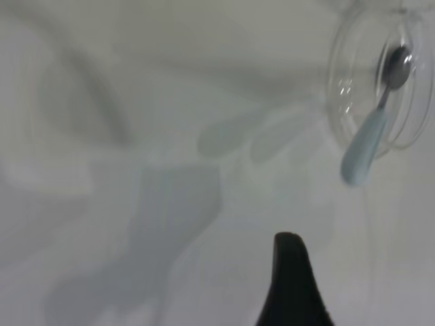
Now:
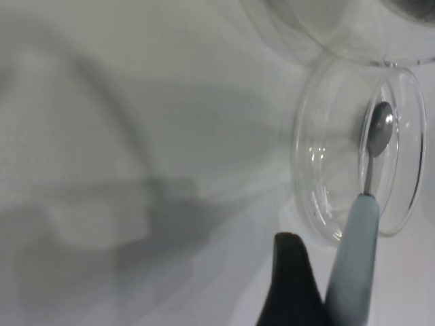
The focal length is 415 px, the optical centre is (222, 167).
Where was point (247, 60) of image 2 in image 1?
[295, 10]
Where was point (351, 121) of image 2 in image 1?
[375, 60]
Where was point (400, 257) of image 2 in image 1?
[415, 177]
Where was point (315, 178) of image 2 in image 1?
[344, 104]
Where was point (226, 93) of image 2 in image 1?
[280, 35]
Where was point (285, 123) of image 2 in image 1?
[322, 59]
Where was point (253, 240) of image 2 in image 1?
[296, 146]
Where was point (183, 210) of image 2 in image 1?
[250, 118]
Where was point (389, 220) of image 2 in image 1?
[405, 144]
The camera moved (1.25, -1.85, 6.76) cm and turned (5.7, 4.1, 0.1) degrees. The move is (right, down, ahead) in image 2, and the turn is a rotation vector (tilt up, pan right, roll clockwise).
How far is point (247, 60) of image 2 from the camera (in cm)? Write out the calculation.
Same point in image 1: (295, 10)
Lens distortion: small
Without the rotation = (295, 10) rotated by (-5.7, -4.1, -0.1) degrees = (263, 57)
Parallax in x = 263 − 247 = 16 px
Pixels from centre = 263 − 222 = 41 px
Depth = (focal length × move right − pixels from centre × move ahead) / parallax = (415 × 1.25 − 41 × 6.76) / 16 = (518.75 − 277.16) / 16 = 241.59 / 16 = 15.1 cm
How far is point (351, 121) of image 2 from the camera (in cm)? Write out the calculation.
Same point in image 1: (375, 60)
Lens distortion: small
Without the rotation = (375, 60) rotated by (-5.7, -4.1, -0.1) degrees = (339, 105)
Parallax in y = 105 − 121 = -16 px
Pixels from centre = 105 − 167 = -62 px
Depth = (focal length × move down − pixels from centre × move ahead) / parallax = (415 × (-1.85) − (-62) × 6.76) / (-16) = (-767.75 − (-419.12)) / (-16) = -348.63 / (-16) = 21.8 cm
